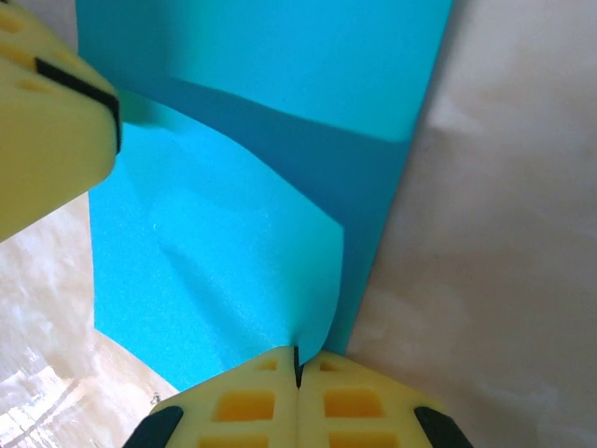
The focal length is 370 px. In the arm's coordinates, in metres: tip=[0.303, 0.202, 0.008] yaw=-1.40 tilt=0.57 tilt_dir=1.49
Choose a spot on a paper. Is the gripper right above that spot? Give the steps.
Paper: at (315, 86)
Spot straight below the gripper: (303, 364)
Error right in the picture ≈ 0.004 m
Error up in the picture ≈ 0.066 m
Picture right, in the arm's axes = (cos(yaw), sin(yaw)) = (cos(-1.40), sin(-1.40)) = (0.170, -0.985)
Picture up, in the arm's axes = (-sin(yaw), cos(yaw)) = (0.985, 0.170)
Move = error right × picture right + error up × picture up = 0.004 × (0.170, -0.985) + 0.066 × (0.985, 0.170) = (0.066, 0.007) m
Goal = tip + move = (0.303, 0.202) + (0.066, 0.007) = (0.369, 0.209) m
Distance to move = √(0.066² + 0.007²) = 0.066 m
Lined up (within 0.02 m)? 0.066 ≥ 0.02, so no
